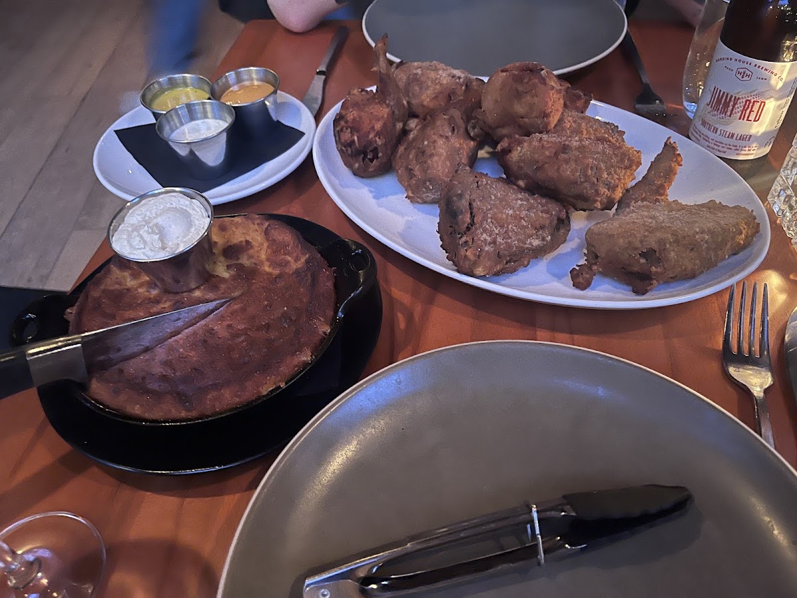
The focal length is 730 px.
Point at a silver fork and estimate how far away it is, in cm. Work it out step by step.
Location: (750, 362)
Edges: (742, 284), (766, 443)
Size in pixels = sqrt((766 - 742)^2 + (443 - 284)^2) = 161 px
Actual size ≈ 8.9 cm
Distance = focal length * actual size / size in pixels = 730 * 8.9 / 161 = 40.4 cm
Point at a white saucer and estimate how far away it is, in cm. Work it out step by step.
Location: (238, 187)
Edges: (95, 168), (311, 146)
Size in pixels = sqrt((311 - 95)^2 + (168 - 146)^2) = 217 px
Actual size ≈ 17.0 cm
Distance = focal length * actual size / size in pixels = 730 * 17.0 / 217 = 57.2 cm
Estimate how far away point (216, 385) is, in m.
0.37
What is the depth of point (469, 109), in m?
0.53
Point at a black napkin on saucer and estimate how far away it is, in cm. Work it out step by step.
Location: (179, 172)
Edges: (133, 156), (303, 135)
Size in pixels = sqrt((303 - 133)^2 + (156 - 135)^2) = 171 px
Actual size ≈ 13.6 cm
Distance = focal length * actual size / size in pixels = 730 * 13.6 / 171 = 58.1 cm
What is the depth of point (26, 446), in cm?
39.0
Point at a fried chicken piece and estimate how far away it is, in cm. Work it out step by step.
Location: (664, 243)
Edges: (570, 272), (758, 222)
Size in pixels = sqrt((758 - 570)^2 + (272 - 222)^2) = 195 px
Actual size ≈ 11.6 cm
Distance = focal length * actual size / size in pixels = 730 * 11.6 / 195 = 43.4 cm
